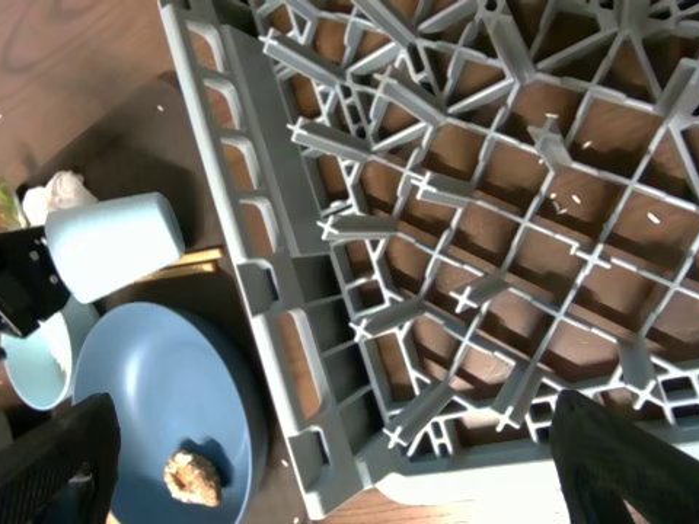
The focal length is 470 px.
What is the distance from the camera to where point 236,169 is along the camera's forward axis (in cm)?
31.2

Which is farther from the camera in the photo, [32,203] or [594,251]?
[32,203]

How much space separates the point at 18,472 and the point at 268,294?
0.200 meters

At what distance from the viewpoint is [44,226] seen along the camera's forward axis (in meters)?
0.338

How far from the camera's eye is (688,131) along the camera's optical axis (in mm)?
232

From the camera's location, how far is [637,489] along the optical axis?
0.235ft

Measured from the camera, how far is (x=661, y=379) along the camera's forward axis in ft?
0.787

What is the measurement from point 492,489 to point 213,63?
1.062 ft

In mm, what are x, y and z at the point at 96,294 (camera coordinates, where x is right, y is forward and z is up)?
(-194, 357, -25)

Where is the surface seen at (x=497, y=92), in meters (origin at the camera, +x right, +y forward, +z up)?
(0.083, 0.266, 0.095)

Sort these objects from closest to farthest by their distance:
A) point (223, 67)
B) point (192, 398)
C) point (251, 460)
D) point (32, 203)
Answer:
point (223, 67)
point (251, 460)
point (192, 398)
point (32, 203)

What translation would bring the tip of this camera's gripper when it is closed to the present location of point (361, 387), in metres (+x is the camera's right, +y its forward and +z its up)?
(0.010, 0.209, -0.046)

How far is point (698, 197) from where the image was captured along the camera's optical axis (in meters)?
0.226

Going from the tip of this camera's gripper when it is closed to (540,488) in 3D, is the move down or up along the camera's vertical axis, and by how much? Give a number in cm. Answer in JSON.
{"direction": "down", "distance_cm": 8.8}

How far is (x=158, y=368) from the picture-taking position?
423 mm

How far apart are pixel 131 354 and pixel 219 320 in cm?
9.9

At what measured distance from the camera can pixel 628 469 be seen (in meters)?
0.073

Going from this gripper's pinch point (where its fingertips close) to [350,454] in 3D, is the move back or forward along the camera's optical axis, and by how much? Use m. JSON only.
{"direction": "forward", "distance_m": 0.175}

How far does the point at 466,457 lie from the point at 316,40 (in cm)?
29.2

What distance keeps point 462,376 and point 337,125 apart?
18.5 centimetres

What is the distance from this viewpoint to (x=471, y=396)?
0.983 ft

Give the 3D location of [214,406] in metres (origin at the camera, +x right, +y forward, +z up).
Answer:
(-0.114, 0.396, -0.122)

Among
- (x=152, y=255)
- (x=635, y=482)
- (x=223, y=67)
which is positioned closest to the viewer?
(x=635, y=482)

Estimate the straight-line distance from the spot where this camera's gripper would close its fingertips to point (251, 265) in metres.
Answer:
0.176

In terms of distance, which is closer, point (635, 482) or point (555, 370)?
point (635, 482)

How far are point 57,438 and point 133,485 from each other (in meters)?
0.405

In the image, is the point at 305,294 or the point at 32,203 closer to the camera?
the point at 305,294
